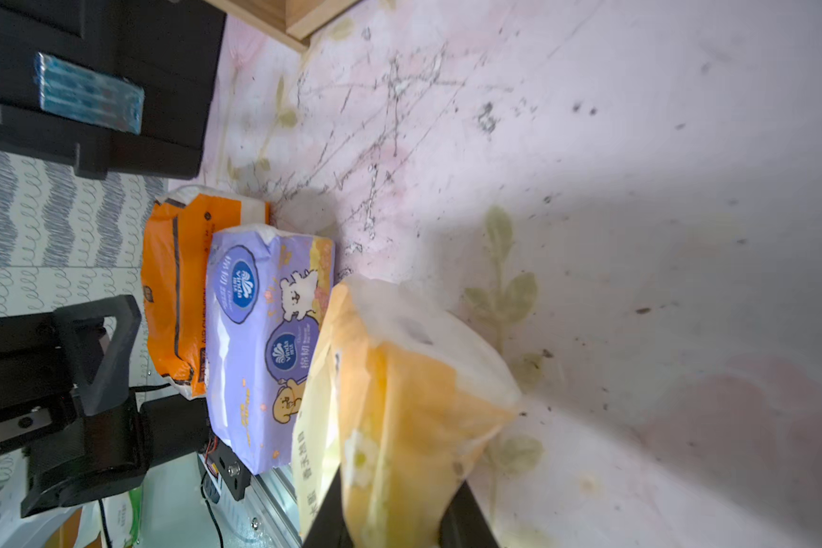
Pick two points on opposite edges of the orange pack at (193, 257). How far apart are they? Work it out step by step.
Physical span ≈ 14.8 cm
Opposite edges: (154, 365), (218, 192)
Span in pixels = √((218 - 154)² + (365 - 192)²) = 184 px
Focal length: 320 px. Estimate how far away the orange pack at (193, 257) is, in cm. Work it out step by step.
Distance = focal length × physical span / span in pixels = 320 × 14.8 / 184 = 25.7 cm
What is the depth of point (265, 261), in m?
0.19
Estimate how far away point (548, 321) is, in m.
0.14
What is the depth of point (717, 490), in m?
0.10
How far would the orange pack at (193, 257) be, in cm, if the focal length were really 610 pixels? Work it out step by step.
Distance = focal length × physical span / span in pixels = 610 × 14.8 / 184 = 49.1 cm
